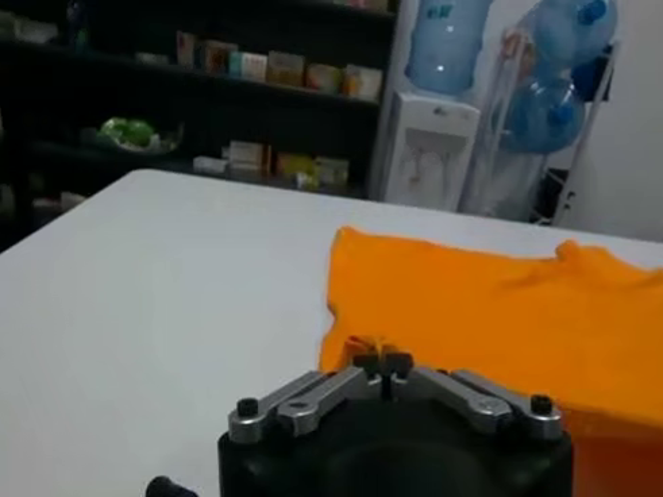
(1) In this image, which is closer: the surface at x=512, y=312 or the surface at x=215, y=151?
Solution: The surface at x=512, y=312.
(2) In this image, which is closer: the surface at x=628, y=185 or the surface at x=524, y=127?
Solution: The surface at x=524, y=127.
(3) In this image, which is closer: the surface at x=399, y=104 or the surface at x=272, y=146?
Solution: The surface at x=399, y=104.
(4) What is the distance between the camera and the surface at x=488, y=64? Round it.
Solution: The surface at x=488, y=64 sits about 1.8 m away.
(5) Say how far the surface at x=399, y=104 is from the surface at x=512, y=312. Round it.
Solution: ~1.3 m
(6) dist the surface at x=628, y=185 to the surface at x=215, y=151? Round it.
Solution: Around 1.9 m, point to point.
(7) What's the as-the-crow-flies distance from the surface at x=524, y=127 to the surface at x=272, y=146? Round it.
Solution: I'd say 1.1 m.
